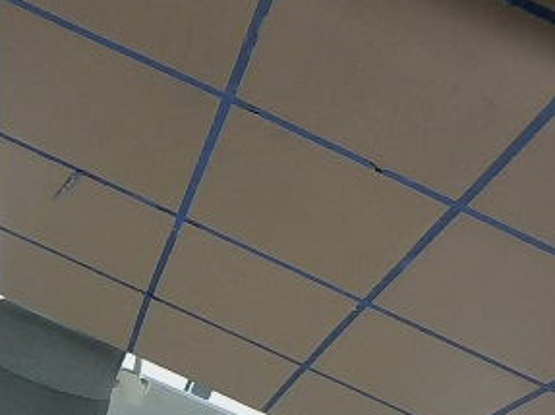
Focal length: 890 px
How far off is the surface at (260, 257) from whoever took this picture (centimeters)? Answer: 105.3 centimetres
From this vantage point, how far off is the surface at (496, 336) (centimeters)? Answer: 102.4 centimetres
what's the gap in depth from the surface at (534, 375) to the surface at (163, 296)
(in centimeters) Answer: 16.7 centimetres
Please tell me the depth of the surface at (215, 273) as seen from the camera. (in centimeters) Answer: 112.3 centimetres
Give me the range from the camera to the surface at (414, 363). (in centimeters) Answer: 114.7 centimetres
